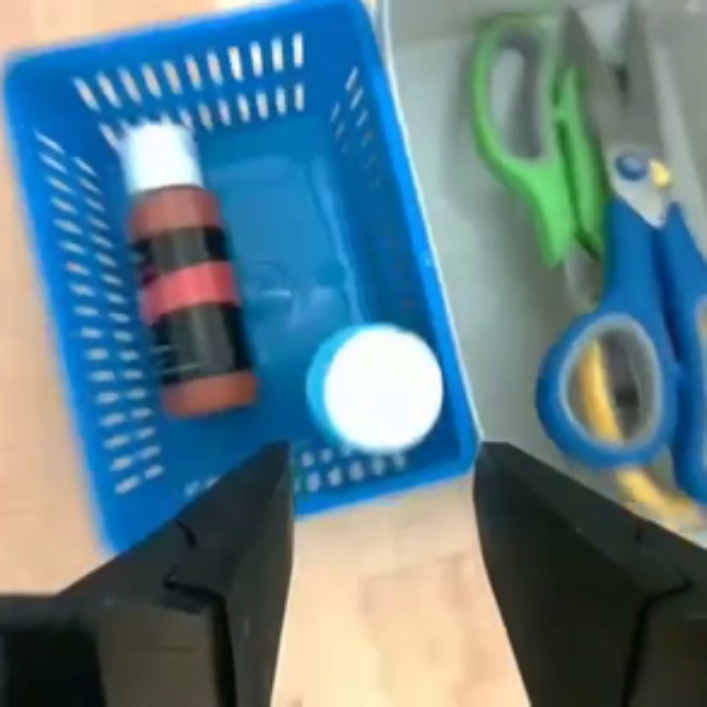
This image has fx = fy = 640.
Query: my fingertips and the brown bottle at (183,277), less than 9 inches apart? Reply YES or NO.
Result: YES
